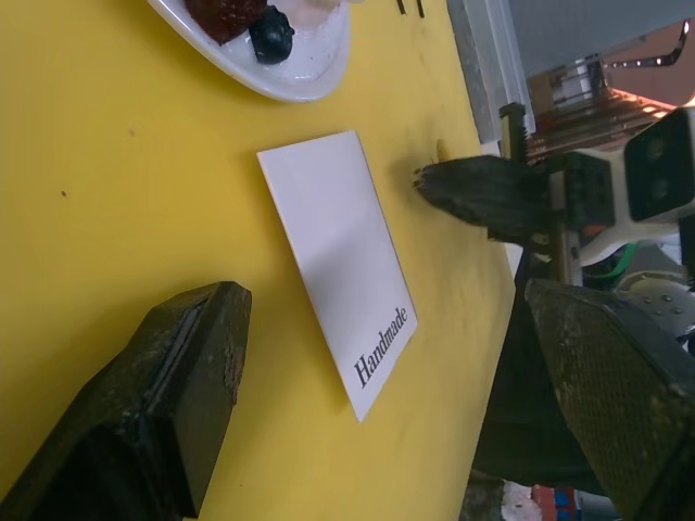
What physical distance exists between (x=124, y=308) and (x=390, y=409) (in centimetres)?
11.4

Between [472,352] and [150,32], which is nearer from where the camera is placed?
[150,32]

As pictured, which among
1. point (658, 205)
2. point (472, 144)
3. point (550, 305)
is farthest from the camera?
point (472, 144)

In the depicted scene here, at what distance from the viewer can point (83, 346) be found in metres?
0.072

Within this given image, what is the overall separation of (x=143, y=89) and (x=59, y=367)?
0.189 ft

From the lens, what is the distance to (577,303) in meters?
0.080

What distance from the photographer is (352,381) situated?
128mm

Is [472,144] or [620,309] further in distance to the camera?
[472,144]

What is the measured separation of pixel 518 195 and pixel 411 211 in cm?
5.2

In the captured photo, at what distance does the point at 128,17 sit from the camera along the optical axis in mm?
88

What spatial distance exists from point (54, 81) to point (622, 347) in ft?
0.346

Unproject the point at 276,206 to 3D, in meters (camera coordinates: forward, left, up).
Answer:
(0.113, 0.019, 0.014)

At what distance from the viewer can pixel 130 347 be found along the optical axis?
0.066 meters

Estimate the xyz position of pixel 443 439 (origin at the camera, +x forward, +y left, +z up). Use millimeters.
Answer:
(209, -46, -88)

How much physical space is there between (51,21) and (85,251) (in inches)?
1.63

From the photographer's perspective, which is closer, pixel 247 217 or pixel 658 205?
pixel 247 217

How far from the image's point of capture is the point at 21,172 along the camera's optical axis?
0.068 metres

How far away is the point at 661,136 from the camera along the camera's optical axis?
0.588 feet

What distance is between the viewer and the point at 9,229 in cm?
6.6

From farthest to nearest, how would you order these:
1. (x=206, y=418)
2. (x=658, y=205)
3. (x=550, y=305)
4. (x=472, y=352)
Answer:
(x=472, y=352)
(x=658, y=205)
(x=550, y=305)
(x=206, y=418)

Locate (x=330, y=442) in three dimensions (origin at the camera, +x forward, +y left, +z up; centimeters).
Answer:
(12.5, 0.5, -5.3)

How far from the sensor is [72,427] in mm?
55

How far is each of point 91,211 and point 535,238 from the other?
7.98 inches
